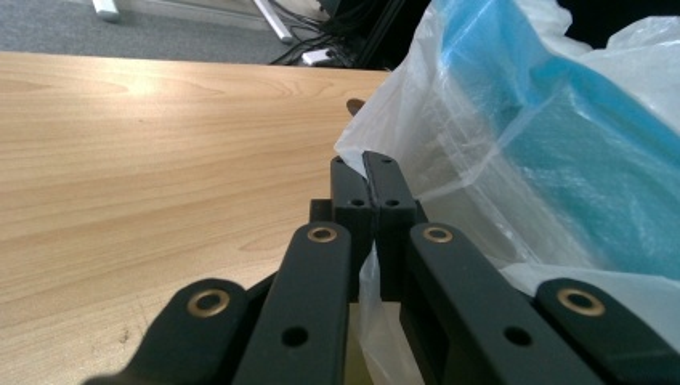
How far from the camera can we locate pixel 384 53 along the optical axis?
159.9cm

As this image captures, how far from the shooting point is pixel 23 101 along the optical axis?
0.798 feet

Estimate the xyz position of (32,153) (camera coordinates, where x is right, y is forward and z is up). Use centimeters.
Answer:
(-20.0, 22.5, 2.6)

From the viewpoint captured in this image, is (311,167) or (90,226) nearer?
(90,226)

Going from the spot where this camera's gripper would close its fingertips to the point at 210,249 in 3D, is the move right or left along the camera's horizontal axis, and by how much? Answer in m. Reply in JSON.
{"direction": "left", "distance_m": 0.094}

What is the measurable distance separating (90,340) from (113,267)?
0.042 m

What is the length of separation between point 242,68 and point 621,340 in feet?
1.308

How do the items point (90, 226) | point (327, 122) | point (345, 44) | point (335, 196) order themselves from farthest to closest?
point (345, 44) > point (327, 122) > point (90, 226) > point (335, 196)

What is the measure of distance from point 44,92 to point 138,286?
0.563ft

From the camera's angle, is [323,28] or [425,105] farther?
[323,28]

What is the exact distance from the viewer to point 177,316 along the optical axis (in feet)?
0.184

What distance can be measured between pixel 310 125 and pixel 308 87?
73 mm

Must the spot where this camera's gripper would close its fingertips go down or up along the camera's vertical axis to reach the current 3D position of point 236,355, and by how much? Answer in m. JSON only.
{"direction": "down", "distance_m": 0.030}

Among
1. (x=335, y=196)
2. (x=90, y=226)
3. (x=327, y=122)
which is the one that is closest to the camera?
(x=335, y=196)

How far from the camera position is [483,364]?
48mm

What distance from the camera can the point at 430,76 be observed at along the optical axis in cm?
15.7

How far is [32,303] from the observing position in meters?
0.178

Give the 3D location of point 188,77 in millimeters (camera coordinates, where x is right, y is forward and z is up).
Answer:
(-147, 335, 111)

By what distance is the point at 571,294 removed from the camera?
0.197ft

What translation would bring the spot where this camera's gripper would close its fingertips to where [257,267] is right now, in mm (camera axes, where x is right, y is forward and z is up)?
(-63, 140, -58)

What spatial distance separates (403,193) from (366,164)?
2.5 cm

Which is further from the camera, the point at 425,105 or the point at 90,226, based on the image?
the point at 90,226

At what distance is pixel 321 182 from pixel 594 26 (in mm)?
1135

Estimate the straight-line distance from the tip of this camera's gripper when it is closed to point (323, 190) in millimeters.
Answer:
219

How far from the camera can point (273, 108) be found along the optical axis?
1.200 ft

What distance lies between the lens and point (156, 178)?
0.253m

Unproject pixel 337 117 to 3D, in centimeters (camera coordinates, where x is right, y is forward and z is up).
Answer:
(-0.3, 40.9, 8.8)
